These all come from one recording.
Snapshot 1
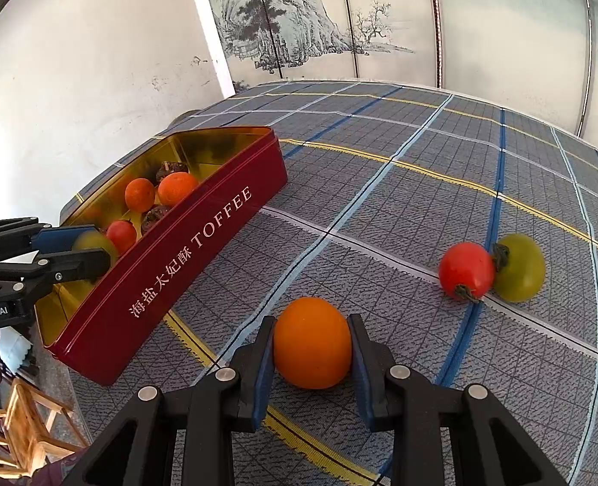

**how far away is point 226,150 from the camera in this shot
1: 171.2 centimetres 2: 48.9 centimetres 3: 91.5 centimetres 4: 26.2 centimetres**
4: 26.2 centimetres

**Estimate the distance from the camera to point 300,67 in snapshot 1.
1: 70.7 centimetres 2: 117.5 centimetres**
2: 117.5 centimetres

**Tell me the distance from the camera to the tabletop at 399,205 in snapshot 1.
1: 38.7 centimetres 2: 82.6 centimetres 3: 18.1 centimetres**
3: 18.1 centimetres

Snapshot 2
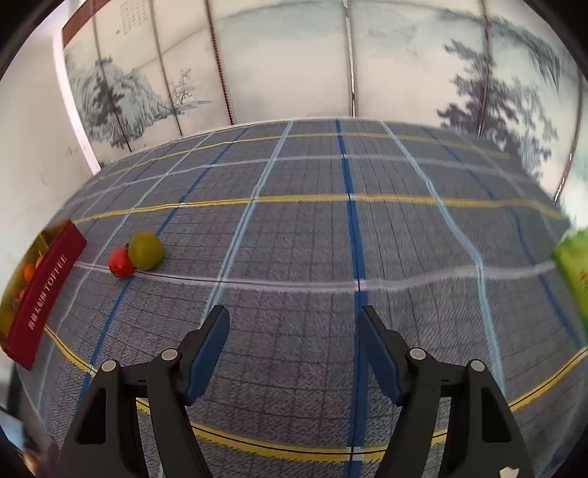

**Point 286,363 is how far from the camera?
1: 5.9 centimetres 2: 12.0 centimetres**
2: 12.0 centimetres

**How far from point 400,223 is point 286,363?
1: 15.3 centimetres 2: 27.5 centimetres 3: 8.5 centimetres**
1: 15.3 centimetres

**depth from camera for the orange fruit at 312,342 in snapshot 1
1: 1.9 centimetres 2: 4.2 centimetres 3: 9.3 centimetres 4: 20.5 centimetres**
3: 9.3 centimetres

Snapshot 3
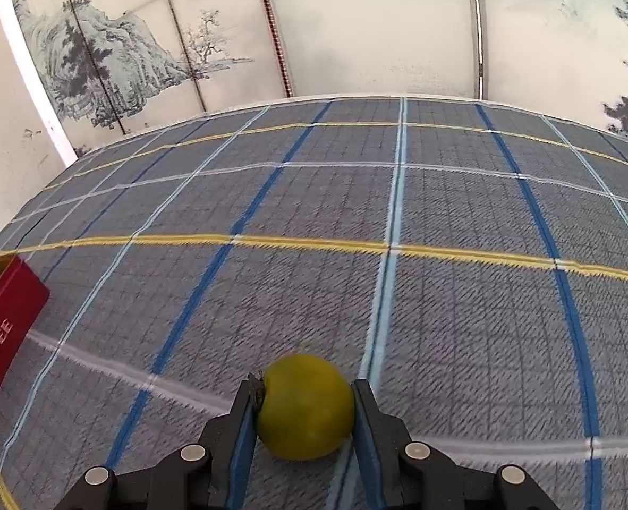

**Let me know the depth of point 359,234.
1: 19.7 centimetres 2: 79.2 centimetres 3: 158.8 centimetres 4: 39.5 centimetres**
1: 19.7 centimetres

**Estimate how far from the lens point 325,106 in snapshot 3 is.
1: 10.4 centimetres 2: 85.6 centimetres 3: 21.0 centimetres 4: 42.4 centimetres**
4: 42.4 centimetres

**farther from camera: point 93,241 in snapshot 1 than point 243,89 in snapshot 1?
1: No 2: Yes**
1: No

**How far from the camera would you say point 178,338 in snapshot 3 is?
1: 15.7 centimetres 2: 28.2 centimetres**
1: 15.7 centimetres

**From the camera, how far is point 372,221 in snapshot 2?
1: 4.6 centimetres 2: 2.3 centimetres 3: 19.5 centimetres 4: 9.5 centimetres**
3: 19.5 centimetres

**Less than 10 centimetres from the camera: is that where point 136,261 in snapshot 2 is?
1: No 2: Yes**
1: No

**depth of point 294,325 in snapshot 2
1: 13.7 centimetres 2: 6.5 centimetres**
1: 13.7 centimetres

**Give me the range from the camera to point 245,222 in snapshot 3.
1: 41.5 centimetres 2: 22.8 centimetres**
2: 22.8 centimetres

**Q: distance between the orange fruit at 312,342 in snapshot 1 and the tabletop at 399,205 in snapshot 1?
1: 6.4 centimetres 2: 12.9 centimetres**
2: 12.9 centimetres

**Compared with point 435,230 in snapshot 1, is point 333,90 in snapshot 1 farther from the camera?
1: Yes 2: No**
1: Yes

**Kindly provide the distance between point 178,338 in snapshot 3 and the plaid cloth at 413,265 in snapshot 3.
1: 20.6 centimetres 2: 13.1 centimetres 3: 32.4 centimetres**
2: 13.1 centimetres

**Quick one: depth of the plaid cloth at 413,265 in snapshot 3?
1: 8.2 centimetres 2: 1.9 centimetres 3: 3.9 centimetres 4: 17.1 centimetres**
4: 17.1 centimetres

